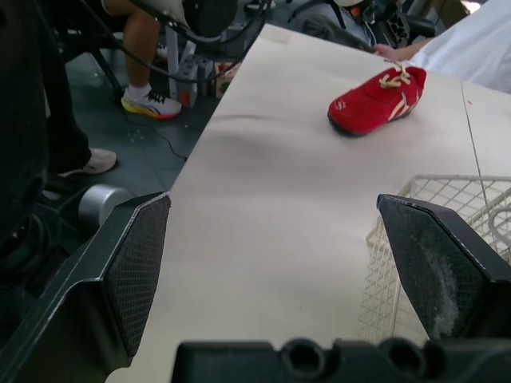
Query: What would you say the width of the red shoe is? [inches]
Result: 2.6 inches.
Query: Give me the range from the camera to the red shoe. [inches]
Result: 16.9 inches.
